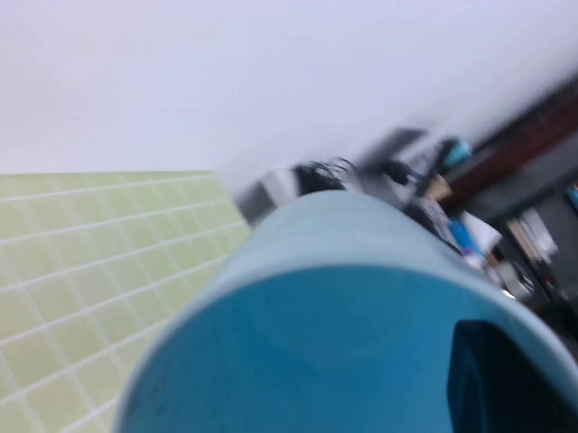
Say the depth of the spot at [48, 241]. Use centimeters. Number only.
54.7
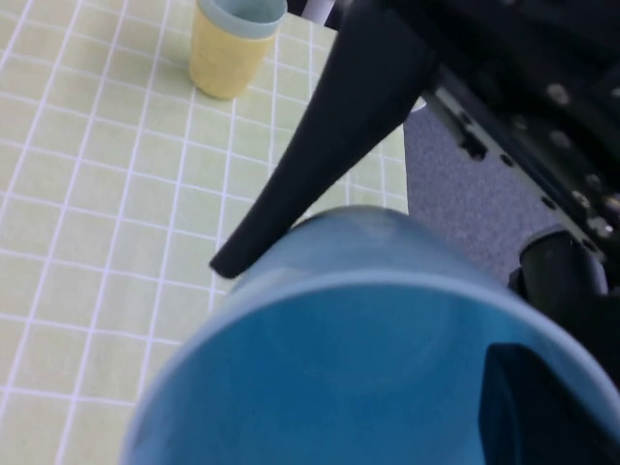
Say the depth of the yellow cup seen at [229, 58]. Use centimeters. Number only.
56.8
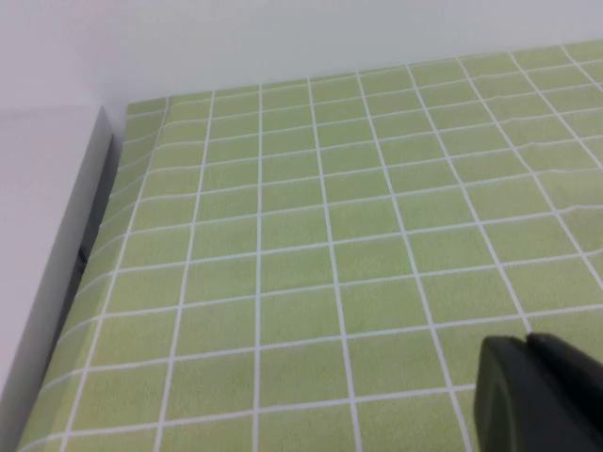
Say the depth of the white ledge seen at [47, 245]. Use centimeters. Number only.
43.8
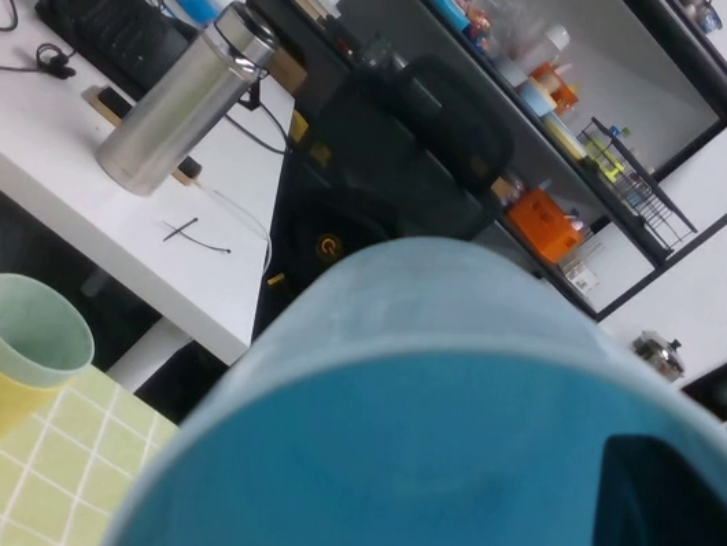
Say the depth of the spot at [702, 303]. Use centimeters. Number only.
280.8
